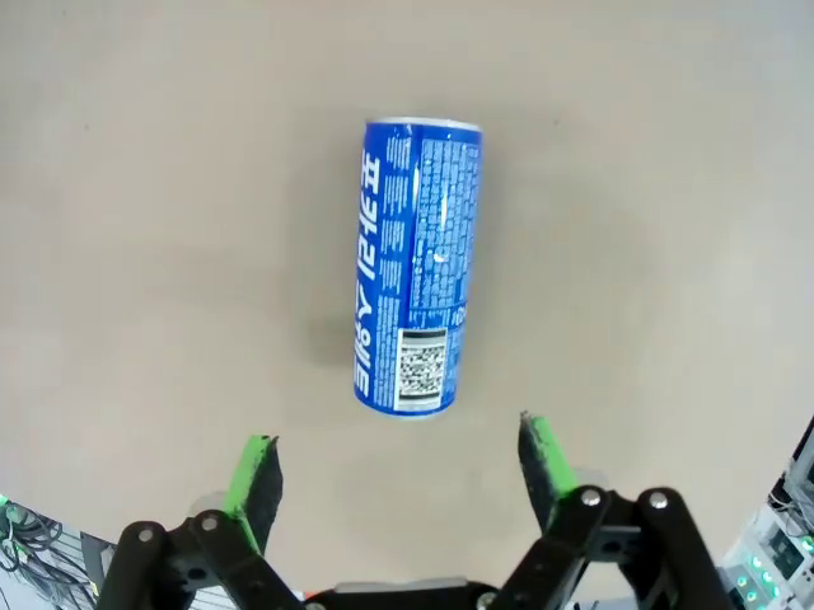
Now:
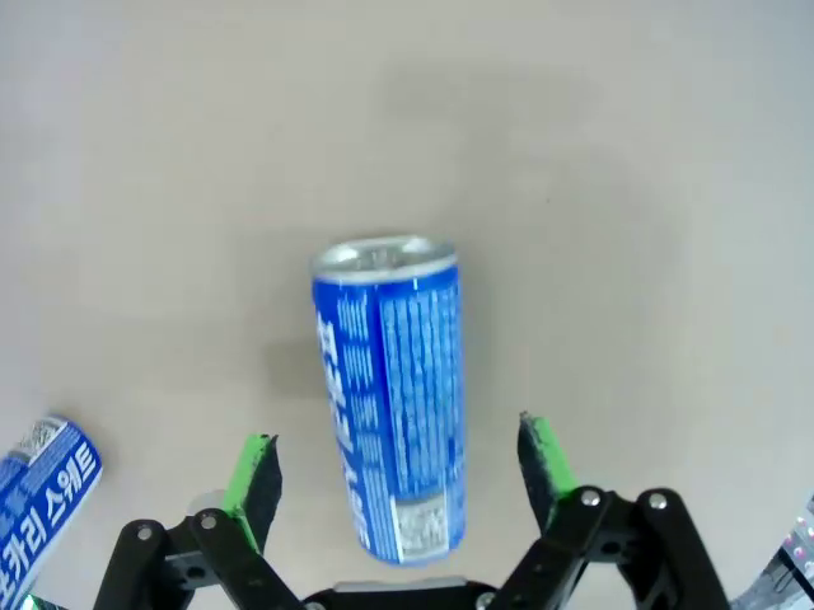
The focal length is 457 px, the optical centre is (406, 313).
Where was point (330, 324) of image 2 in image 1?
[376, 160]
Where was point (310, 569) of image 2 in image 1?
[291, 454]
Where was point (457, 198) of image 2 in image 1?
[483, 103]
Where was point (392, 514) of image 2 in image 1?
[397, 349]
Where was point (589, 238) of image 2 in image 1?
[585, 155]
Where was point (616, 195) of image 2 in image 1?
[610, 126]
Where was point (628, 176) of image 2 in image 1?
[622, 113]
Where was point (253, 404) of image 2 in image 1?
[278, 258]
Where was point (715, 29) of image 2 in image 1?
[704, 19]
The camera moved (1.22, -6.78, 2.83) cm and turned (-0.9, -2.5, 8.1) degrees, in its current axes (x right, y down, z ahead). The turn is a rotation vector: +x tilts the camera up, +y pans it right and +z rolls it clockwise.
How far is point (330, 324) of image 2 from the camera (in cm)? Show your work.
Match in image 1: (376, 160)
Lens distortion: small
With the camera's turn undone = (376, 160) rotated by (0.9, 2.5, -8.1) degrees = (374, 157)
Parallax in y = 157 − 324 = -167 px
Pixels from centre = 157 − 313 = -156 px
Depth = (focal length × move down − pixels from centre × move ahead) ÷ parallax = (457 × (-6.78) − (-156) × 2.83) ÷ (-167) = (-3098.46 − (-441.48)) ÷ (-167) = -2656.98 ÷ (-167) = 15.9 cm
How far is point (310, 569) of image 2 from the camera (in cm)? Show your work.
Match in image 1: (291, 454)
Lens distortion: too large to triangulate
Depth by eye ≈ 25.6 cm
